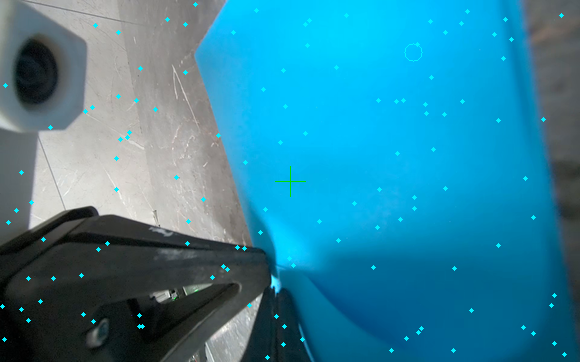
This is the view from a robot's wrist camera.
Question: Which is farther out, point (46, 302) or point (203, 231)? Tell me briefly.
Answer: Looking at point (46, 302) and point (203, 231), the one further back is point (203, 231).

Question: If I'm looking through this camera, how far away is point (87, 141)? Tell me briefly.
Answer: The z-distance from the camera to point (87, 141) is 471 millimeters.

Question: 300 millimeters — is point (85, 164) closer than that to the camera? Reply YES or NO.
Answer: NO

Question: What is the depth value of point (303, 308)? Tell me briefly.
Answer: Along the camera's viewing axis, point (303, 308) is 82 millimeters out.

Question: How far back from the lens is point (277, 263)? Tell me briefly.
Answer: From where the picture was taken, point (277, 263) is about 94 millimeters away.

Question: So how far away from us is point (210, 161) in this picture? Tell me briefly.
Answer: Measured from the camera, point (210, 161) is 140 millimeters away.

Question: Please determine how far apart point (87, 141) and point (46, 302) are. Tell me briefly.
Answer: The vector from point (87, 141) to point (46, 302) has a length of 571 millimeters.

